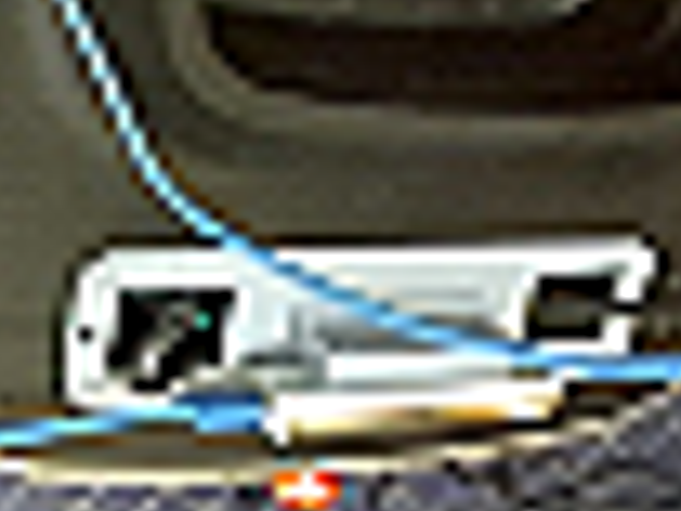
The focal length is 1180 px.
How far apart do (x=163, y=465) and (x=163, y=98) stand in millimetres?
127

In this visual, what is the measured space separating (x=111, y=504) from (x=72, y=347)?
0.505 meters

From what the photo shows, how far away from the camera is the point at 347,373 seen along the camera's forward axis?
0.379 m

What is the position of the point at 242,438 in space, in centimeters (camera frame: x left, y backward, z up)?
(3.4, -40.0, -6.3)

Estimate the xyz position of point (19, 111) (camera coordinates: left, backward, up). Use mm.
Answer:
(89, -319, 41)

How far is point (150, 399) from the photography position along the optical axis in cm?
36.3

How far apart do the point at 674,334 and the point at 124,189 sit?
239 millimetres

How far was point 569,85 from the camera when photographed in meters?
0.403

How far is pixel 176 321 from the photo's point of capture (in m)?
0.359

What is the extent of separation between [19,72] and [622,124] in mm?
190

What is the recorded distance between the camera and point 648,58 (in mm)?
426

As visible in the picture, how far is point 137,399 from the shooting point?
1.192 ft

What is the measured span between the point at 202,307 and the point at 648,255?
0.580 ft

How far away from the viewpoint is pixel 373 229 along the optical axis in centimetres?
39.5

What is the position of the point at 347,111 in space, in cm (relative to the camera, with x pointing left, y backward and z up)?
(0.0, -33.8, 4.0)

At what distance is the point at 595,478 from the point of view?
1082mm

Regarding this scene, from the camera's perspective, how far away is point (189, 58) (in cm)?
31.0
